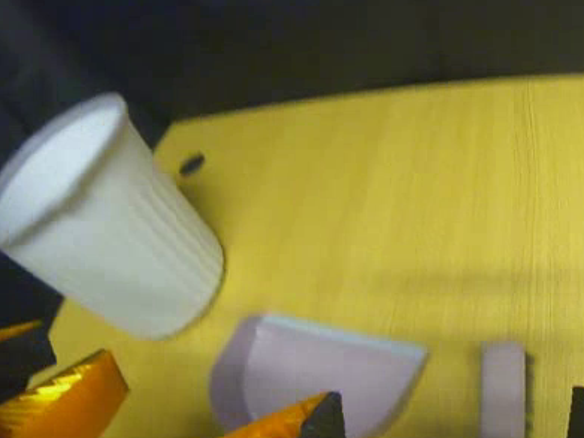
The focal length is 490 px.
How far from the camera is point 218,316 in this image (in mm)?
447

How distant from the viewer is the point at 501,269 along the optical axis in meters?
0.35

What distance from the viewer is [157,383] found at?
422mm

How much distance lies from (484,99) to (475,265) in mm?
261

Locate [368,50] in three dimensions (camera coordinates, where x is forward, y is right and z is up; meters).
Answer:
(0.537, 0.081, 0.229)

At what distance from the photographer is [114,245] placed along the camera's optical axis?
0.37 m

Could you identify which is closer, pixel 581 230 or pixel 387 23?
pixel 581 230

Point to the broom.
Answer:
(499, 432)

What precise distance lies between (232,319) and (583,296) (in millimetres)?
305

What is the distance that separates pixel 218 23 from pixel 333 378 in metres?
0.47

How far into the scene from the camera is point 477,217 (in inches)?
15.56

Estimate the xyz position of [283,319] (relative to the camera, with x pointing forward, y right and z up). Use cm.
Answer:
(39.6, -1.0, -9.4)

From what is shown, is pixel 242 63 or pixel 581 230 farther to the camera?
pixel 242 63

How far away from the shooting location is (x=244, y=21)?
53.8 cm

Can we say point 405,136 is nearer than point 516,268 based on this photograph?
No

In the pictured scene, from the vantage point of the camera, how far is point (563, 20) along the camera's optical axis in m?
0.41

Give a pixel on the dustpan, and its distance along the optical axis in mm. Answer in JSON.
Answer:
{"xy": [311, 365], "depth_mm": 353}

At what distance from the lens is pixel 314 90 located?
24.08 inches

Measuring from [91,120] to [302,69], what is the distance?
274mm
